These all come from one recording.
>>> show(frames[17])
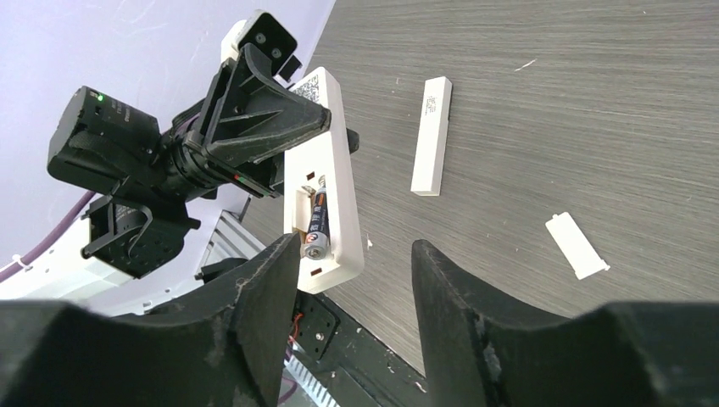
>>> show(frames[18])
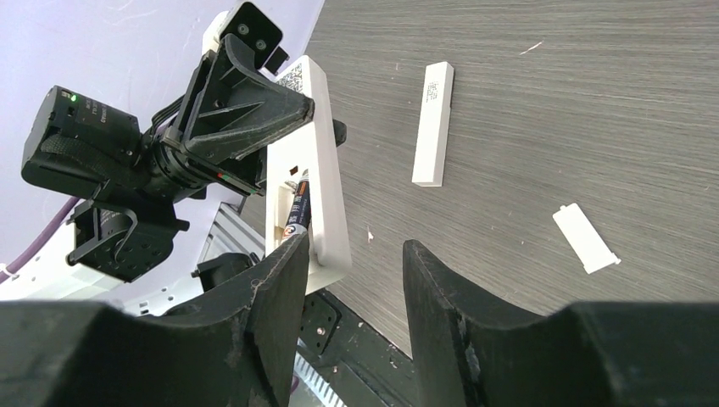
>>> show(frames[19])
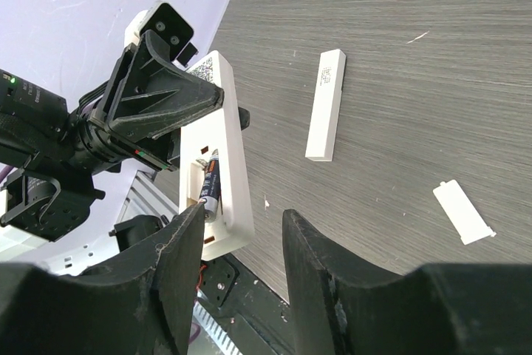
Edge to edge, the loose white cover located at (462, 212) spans 1.0 inches.
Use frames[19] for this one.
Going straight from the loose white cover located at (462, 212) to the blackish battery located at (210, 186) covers 10.9 inches.
